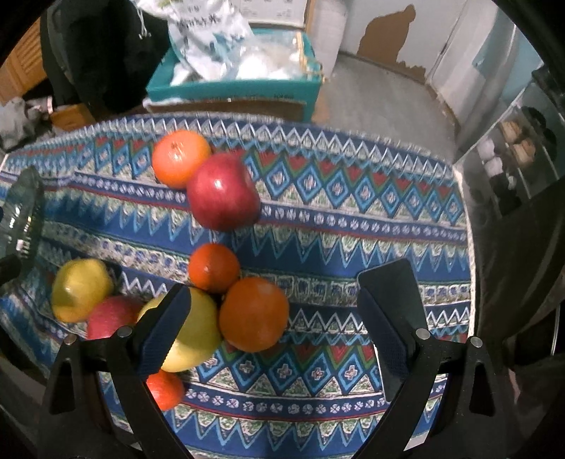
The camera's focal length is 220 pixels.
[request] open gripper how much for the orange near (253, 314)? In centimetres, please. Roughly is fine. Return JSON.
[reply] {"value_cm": 6}
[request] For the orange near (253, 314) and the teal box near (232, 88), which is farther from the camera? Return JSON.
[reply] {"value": "teal box"}
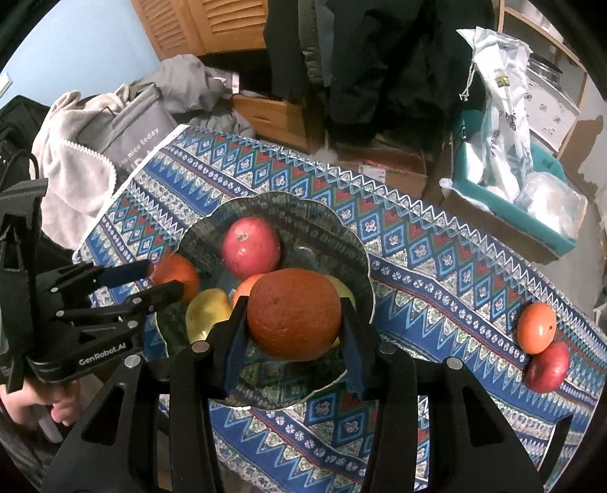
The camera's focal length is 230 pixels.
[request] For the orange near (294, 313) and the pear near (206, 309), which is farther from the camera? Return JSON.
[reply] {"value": "pear"}
